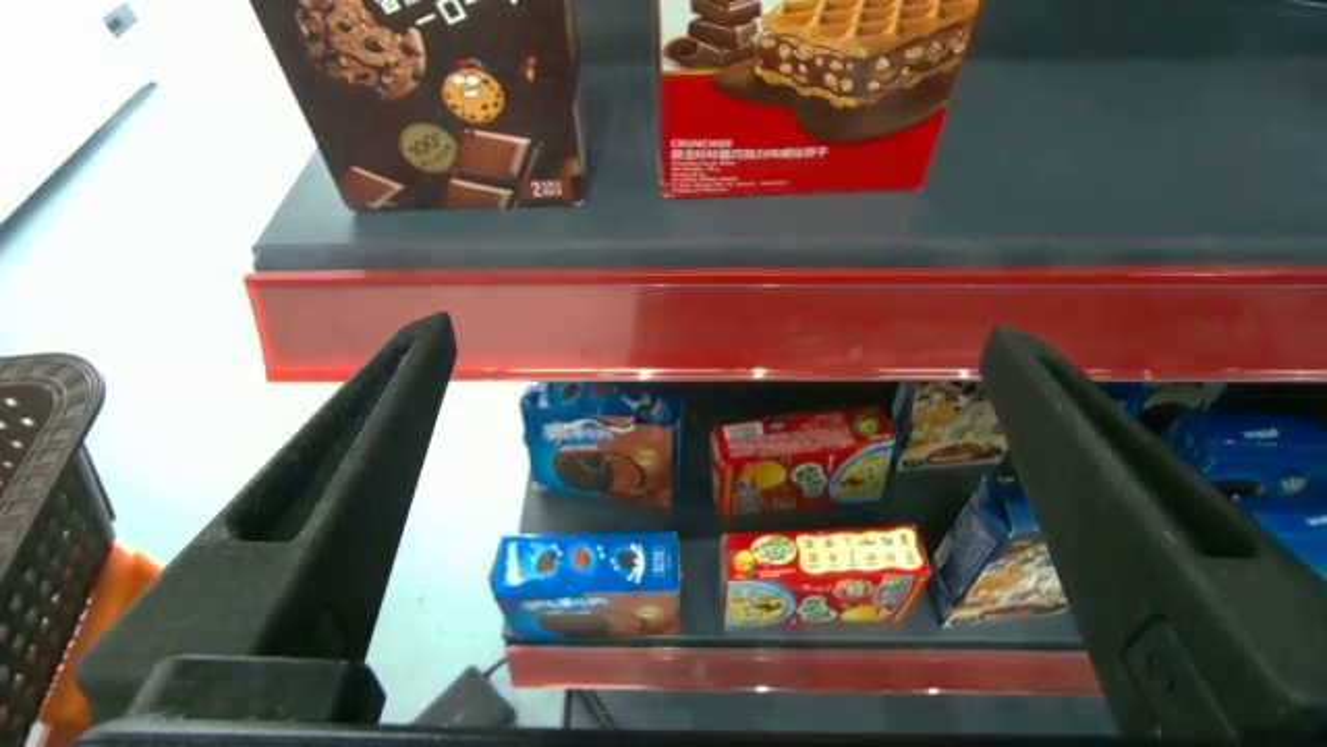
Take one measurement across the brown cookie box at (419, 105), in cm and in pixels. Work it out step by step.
True size ≈ 8.8 cm
Edge pixels: (299, 105), (577, 105)
Apparent size = 577 - 299 = 278 px
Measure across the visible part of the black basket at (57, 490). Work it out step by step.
True size ≈ 13.2 cm
Edge pixels: (57, 353), (57, 671)
Apparent size = 671 - 353 = 318 px
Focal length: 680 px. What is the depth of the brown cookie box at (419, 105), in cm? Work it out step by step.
Depth = focal length * true size / apparent size = 680 * 8.8 / 278 = 21.5 cm
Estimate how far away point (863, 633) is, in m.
0.518
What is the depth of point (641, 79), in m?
0.300
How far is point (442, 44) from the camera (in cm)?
20.1
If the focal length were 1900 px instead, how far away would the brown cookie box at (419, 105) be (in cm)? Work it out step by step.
Depth = focal length * true size / apparent size = 1900 * 8.8 / 278 = 60.1 cm
